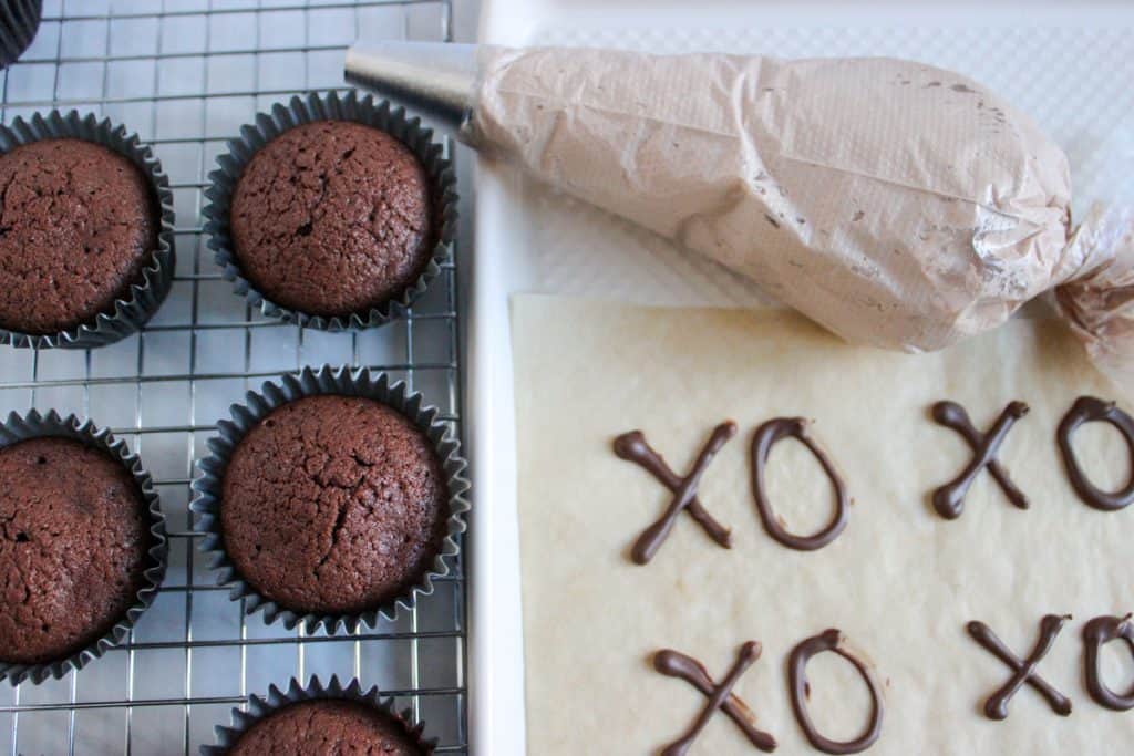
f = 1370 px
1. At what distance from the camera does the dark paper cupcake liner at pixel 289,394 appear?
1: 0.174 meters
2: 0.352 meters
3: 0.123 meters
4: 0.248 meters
2
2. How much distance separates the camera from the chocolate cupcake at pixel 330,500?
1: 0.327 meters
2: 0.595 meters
1
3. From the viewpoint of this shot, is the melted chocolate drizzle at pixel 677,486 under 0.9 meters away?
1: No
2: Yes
2
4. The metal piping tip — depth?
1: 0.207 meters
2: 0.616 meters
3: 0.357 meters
3
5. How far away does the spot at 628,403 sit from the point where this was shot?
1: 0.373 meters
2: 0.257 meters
1
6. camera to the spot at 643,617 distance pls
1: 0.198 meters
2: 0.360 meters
2
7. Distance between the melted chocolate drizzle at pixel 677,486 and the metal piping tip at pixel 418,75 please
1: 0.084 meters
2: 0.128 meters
2
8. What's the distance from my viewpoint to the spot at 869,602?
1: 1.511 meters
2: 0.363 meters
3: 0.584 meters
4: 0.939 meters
2
